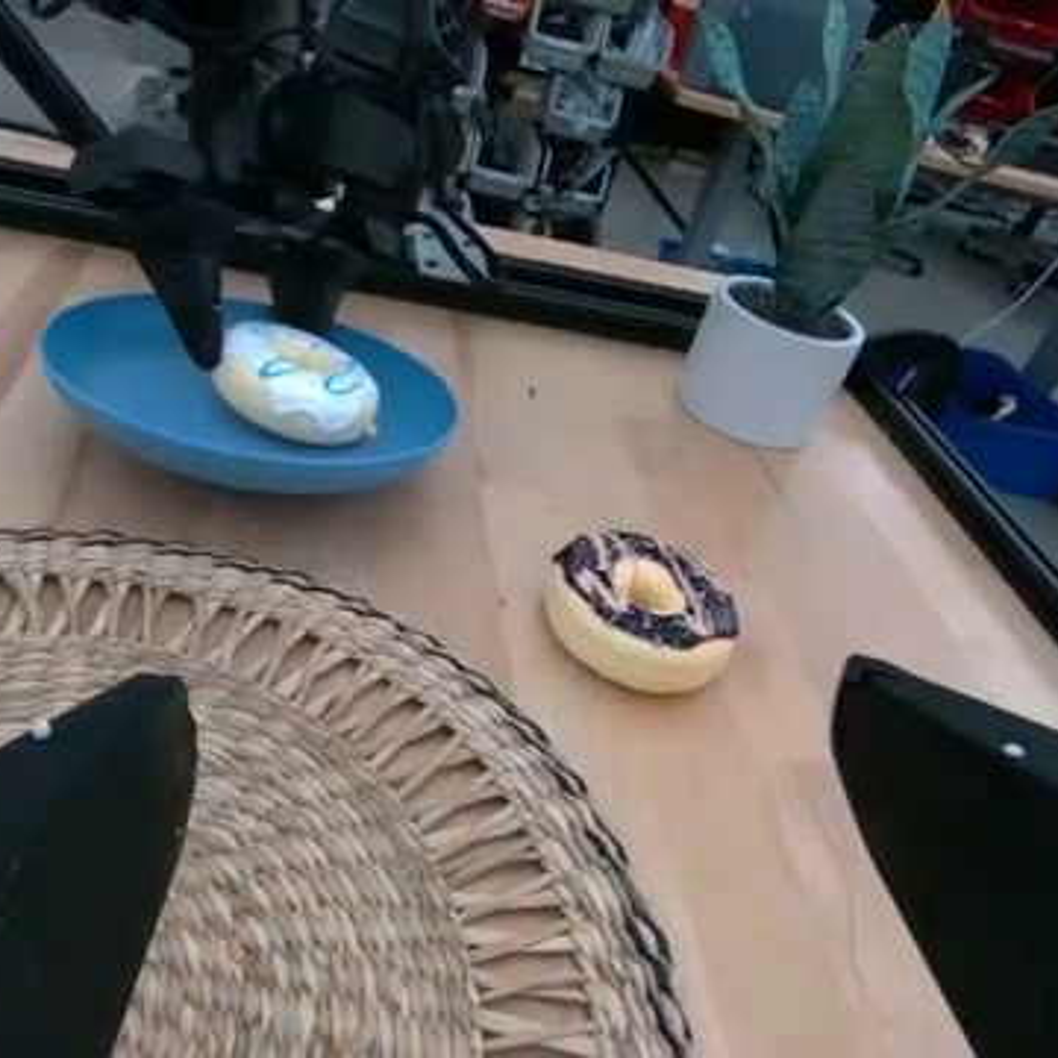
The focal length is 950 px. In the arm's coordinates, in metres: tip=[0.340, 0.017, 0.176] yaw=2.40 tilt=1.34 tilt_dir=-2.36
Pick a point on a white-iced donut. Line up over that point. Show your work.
White-iced donut: at (295, 383)
Going straight down, the gripper lands: below the picture
Offset right in the picture ≈ -0.047 m
Offset up in the picture ≈ 0.308 m
Picture right, in the arm's axes = (cos(yaw), sin(yaw)) = (cos(2.40), sin(2.40)) = (-0.737, 0.675)
Picture up, in the arm's axes = (-sin(yaw), cos(yaw)) = (-0.675, -0.737)
Move = offset right × picture right + offset up × picture up = -0.047 × (-0.737, 0.675) + 0.308 × (-0.675, -0.737) = (-0.173, -0.259) m
New position = tip + move = (0.340, 0.017) + (-0.173, -0.259) = (0.167, -0.242) m
Distance to move = √((-0.173)² + (-0.259)²) = 0.311 m
Already lined up (within 0.02 m)? 0.311 ≥ 0.02, so no
